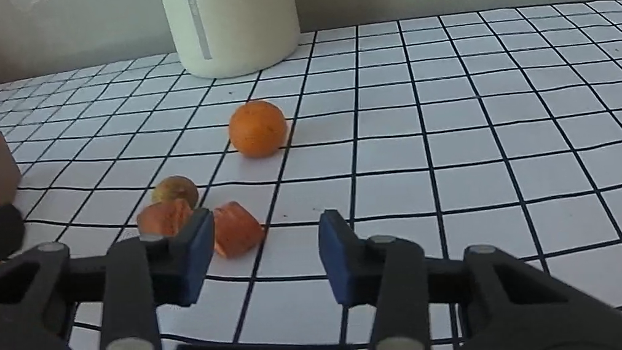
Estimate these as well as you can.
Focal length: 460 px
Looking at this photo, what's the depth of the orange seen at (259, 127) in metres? About 0.299 m
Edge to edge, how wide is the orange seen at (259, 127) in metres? About 0.039 m
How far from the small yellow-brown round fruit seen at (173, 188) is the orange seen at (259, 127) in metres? About 0.072 m
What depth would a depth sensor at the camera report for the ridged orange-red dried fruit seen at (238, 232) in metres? About 0.223 m
